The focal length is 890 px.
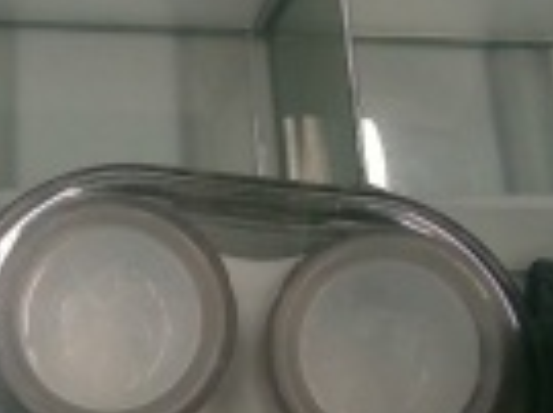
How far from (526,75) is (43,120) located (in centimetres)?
9.9

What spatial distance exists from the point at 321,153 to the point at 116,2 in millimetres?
48

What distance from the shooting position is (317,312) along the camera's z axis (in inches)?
3.21

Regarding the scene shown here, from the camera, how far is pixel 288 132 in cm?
16.5

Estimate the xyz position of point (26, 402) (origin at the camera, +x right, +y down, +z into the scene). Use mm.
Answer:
(-23, 18, 77)

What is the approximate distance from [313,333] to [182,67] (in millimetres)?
100

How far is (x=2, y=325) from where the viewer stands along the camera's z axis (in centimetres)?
8.0

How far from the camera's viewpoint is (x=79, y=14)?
0.16 meters

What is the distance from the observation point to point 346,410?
0.08 meters

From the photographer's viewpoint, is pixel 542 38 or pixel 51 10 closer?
pixel 51 10

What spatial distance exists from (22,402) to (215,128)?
0.10 meters

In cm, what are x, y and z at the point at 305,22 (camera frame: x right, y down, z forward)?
(0.4, -3.1, 15.4)

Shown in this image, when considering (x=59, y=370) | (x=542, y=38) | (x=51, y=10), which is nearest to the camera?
(x=59, y=370)

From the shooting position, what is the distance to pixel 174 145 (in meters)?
0.17

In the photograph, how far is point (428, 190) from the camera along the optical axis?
179 millimetres

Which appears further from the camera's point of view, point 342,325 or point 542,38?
point 542,38

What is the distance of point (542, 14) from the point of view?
18.1cm
